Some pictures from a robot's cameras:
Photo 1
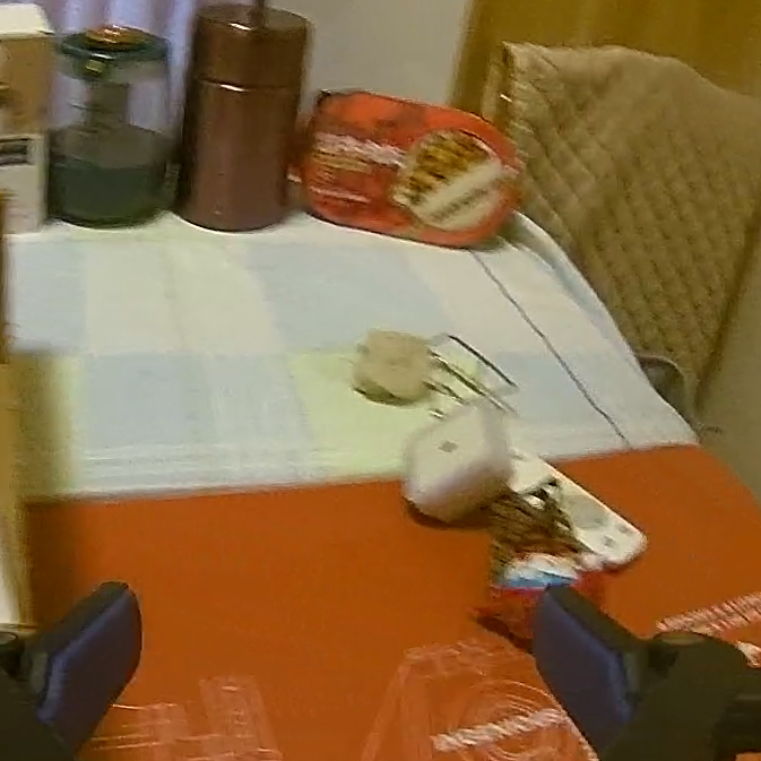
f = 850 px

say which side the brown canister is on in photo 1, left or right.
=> left
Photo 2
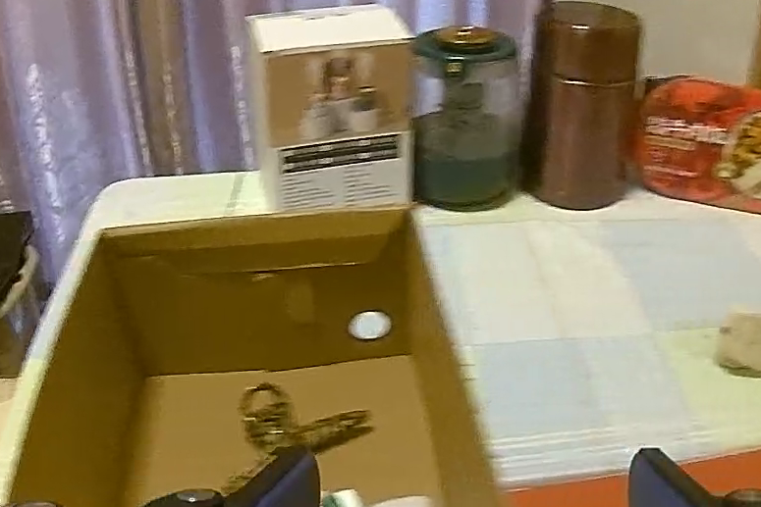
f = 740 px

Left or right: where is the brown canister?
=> right
